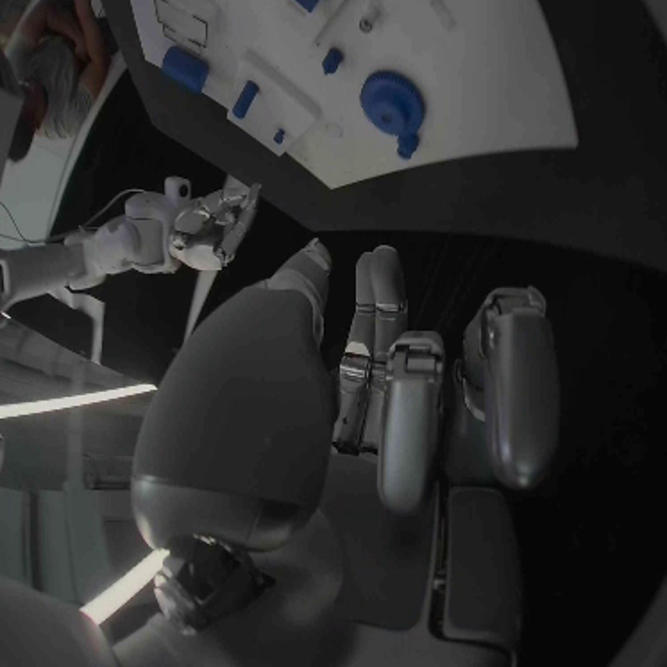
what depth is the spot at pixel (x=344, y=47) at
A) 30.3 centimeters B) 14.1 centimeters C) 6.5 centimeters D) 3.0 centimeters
B) 14.1 centimeters
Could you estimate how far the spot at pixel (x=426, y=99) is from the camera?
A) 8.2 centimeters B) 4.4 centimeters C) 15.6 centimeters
C) 15.6 centimeters
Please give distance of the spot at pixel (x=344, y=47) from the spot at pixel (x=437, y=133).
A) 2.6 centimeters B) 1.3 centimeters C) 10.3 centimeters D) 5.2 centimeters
C) 10.3 centimeters
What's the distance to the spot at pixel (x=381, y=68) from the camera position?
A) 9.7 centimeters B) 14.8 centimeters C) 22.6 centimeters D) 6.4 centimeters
B) 14.8 centimeters
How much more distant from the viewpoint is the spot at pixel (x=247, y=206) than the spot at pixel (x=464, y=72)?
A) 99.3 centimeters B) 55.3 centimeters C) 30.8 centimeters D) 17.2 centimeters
D) 17.2 centimeters
